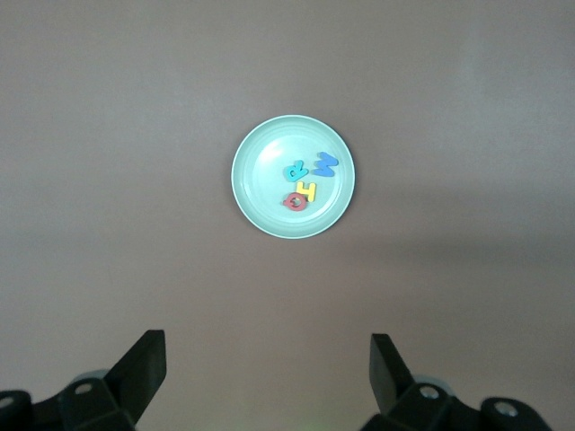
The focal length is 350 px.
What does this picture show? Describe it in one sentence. A light turquoise plate holding a few colourful letter-shaped pieces lies on a plain greyish-brown surface, with two black gripper fingers visible at the bottom.
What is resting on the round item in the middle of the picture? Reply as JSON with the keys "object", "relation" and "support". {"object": "colourful letter-shaped pieces", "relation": "on", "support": "plate"}
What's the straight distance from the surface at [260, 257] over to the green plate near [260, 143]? 197mm.
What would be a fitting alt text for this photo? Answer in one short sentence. Colourful letters sit on a pale turquoise plate in front of a robot gripper.
